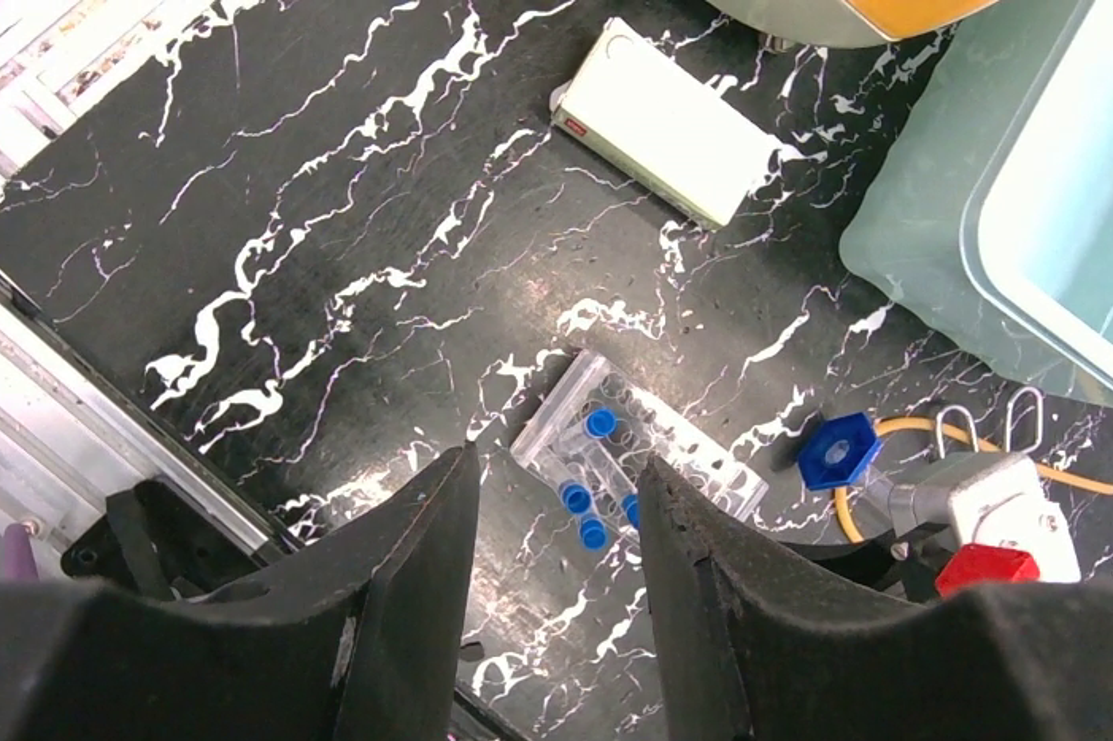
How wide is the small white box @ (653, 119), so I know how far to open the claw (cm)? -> 6.0
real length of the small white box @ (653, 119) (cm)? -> 11.2
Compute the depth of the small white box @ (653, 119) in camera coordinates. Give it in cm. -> 36.3
